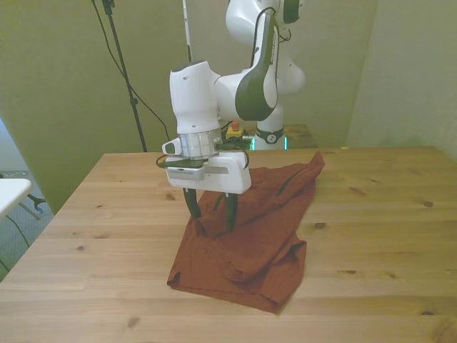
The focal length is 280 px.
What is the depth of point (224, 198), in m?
0.577
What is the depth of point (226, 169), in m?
0.546
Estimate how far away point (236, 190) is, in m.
0.544
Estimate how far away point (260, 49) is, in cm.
57.4
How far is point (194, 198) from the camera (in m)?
0.639
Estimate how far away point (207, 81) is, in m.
0.522
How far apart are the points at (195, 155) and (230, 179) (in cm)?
8.3
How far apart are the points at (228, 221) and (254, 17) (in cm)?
44.4
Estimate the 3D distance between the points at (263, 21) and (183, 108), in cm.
27.0
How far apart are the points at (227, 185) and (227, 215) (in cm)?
7.3
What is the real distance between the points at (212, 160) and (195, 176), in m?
0.064
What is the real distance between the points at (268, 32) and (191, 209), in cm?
41.4
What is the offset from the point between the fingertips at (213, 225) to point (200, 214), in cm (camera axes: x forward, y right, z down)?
2.3, -3.1, -2.1
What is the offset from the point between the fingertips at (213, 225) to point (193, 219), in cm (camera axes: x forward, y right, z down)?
1.4, -4.5, -1.1
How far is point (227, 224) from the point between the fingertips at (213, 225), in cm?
5.4
